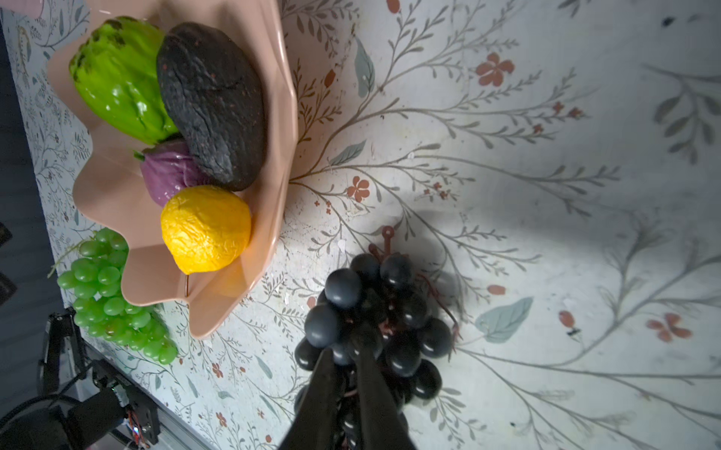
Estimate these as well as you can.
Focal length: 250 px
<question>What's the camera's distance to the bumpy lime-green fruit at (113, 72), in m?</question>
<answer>0.150</answer>
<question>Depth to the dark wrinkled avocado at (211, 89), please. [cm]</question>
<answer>14.0</answer>
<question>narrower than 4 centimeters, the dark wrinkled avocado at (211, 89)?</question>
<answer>No.</answer>
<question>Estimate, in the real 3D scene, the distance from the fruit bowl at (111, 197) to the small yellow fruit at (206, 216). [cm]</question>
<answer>14.5</answer>
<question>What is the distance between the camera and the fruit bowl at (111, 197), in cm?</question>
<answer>22.1</answer>
